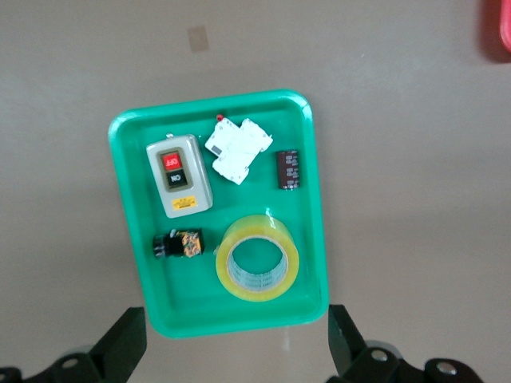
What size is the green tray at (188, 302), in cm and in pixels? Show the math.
Real size ~ 33.0 cm
Opposite edges: (207, 99), (237, 330)
Apparent size = sqrt((237 - 207)**2 + (330 - 99)**2) = 233 px
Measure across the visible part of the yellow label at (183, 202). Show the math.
Real size ~ 3.0 cm
Opposite edges: (172, 205), (196, 200)
Apparent size = sqrt((196 - 172)**2 + (205 - 200)**2) = 25 px
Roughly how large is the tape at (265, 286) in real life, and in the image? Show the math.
Real size ~ 11.6 cm
Opposite edges: (257, 215), (257, 301)
Apparent size = 301 - 215 = 86 px
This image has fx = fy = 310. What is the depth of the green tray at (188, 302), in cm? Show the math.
Depth = focal length * real size / apparent size = 310 * 33.0 / 233 = 43.9 cm
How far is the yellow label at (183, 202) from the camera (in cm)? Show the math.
Depth = focal length * real size / apparent size = 310 * 3.0 / 25 = 37.2 cm
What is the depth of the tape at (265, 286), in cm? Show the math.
Depth = focal length * real size / apparent size = 310 * 11.6 / 86 = 41.8 cm
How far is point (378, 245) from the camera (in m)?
0.459
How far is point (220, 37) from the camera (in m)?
0.395
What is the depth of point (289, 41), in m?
0.397
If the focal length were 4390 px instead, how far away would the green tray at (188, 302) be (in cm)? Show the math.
Depth = focal length * real size / apparent size = 4390 * 33.0 / 233 = 621.8 cm
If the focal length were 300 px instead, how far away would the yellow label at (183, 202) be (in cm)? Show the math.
Depth = focal length * real size / apparent size = 300 * 3.0 / 25 = 36.0 cm
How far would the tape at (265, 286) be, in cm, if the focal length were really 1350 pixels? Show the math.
Depth = focal length * real size / apparent size = 1350 * 11.6 / 86 = 182.1 cm
